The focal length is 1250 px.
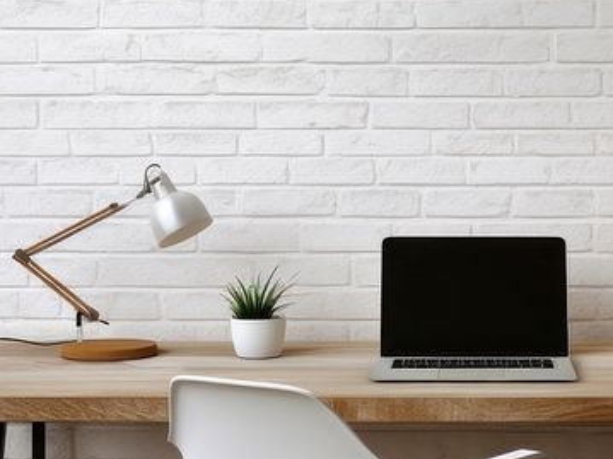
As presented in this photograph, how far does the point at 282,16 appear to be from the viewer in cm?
265

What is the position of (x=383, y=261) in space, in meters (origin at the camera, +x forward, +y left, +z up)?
(2.47, -0.15, -0.06)

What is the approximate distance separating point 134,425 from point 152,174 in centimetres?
54

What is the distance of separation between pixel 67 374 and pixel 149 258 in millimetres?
443

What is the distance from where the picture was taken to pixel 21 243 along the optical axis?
2.76m

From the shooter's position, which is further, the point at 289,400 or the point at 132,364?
the point at 132,364

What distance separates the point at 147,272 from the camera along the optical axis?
2.74 meters

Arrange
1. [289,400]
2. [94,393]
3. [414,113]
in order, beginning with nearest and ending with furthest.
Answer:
1. [289,400]
2. [94,393]
3. [414,113]

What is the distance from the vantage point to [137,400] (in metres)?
2.17

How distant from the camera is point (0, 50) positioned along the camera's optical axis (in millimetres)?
2740

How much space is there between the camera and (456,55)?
8.56ft

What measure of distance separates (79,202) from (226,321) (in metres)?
0.40

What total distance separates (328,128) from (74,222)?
571 millimetres

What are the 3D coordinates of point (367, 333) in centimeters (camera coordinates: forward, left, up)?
(268, -13, -22)

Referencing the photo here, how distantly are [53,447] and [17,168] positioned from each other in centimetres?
60

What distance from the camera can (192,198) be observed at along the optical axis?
8.14 feet

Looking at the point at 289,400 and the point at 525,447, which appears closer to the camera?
the point at 289,400

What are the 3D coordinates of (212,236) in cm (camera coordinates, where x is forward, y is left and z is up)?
(272, 19, -1)

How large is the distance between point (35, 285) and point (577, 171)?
1.17 metres

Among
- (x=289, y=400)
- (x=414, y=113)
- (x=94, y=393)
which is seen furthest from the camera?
(x=414, y=113)

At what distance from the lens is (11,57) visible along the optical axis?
2.74 meters

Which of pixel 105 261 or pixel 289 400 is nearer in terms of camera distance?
pixel 289 400

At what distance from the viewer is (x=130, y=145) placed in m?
2.72
